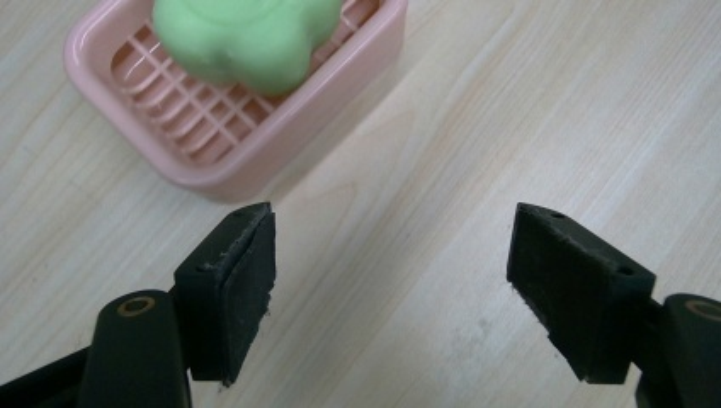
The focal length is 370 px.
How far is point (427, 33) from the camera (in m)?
0.172
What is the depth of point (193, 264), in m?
0.069
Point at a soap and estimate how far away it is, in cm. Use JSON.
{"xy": [247, 38], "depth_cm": 11.7}
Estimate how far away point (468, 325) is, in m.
0.160
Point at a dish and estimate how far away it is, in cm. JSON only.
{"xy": [230, 162], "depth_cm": 13.2}
